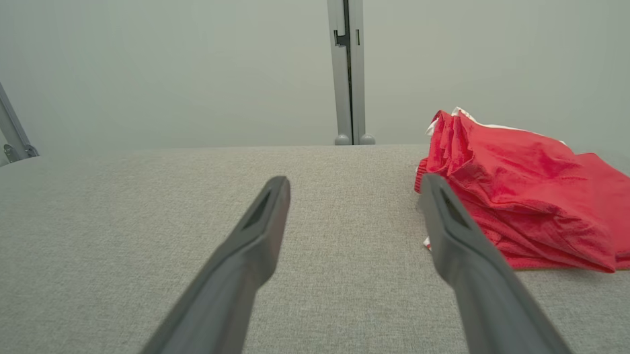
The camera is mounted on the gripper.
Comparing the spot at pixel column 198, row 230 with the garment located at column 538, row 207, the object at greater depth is the spot at pixel column 198, row 230.
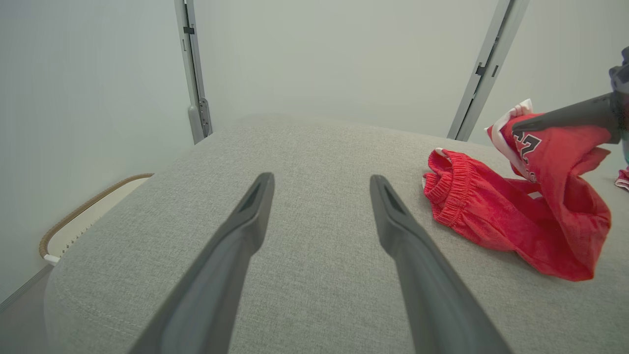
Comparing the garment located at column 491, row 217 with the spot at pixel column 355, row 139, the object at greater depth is the spot at pixel column 355, row 139.
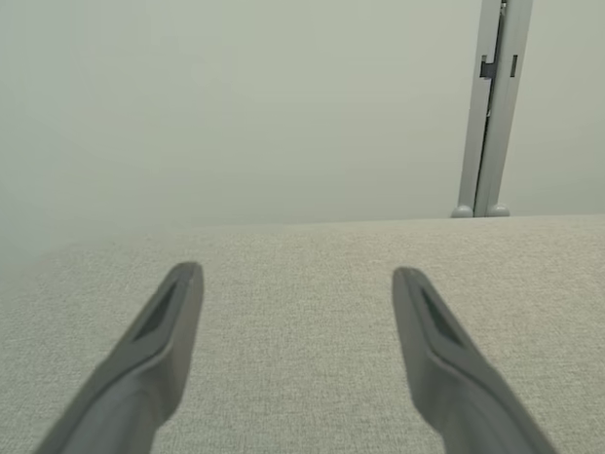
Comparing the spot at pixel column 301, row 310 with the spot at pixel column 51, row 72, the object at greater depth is the spot at pixel column 51, row 72.
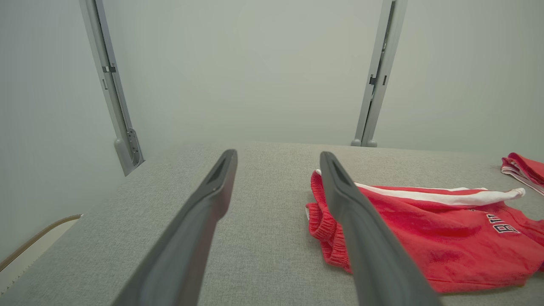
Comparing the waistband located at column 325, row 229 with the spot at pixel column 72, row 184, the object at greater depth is the spot at pixel column 72, row 184.
